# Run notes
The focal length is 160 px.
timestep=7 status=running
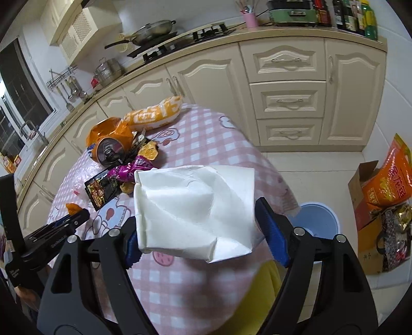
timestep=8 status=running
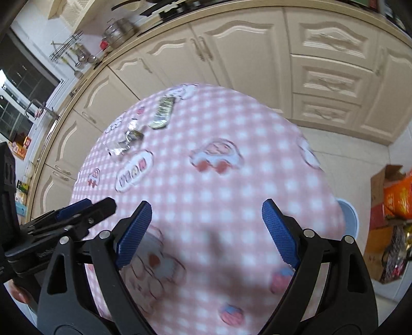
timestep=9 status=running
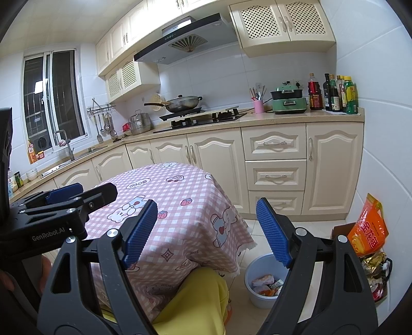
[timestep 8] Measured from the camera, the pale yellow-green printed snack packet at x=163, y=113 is 283 millimeters away.
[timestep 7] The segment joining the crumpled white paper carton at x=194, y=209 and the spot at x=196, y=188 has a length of 14 millimeters.
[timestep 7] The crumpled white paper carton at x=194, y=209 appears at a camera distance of 93 millimeters.
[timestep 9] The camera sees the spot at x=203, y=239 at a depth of 321 millimeters.
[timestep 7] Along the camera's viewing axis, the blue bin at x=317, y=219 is 537 millimeters out.
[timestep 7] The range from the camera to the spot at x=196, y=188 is 99 millimeters.
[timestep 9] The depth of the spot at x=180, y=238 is 270 millimeters.
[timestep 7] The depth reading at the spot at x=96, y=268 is 136 millimeters.
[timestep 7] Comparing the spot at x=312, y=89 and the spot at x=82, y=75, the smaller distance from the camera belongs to the spot at x=312, y=89.
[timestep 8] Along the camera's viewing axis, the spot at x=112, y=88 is 1002 millimeters out.
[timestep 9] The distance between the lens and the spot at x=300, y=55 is 991 millimeters.
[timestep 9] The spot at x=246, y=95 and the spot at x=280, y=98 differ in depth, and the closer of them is the spot at x=280, y=98.
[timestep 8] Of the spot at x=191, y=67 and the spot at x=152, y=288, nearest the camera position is the spot at x=152, y=288.
